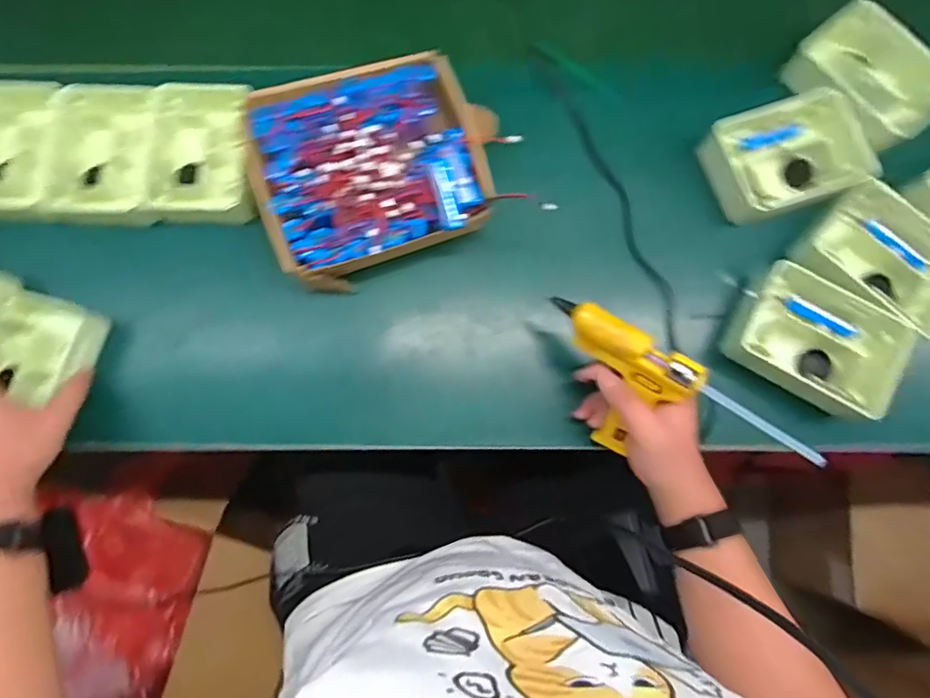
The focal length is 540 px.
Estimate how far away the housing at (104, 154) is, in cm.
59.5
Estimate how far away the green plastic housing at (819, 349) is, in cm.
55.2
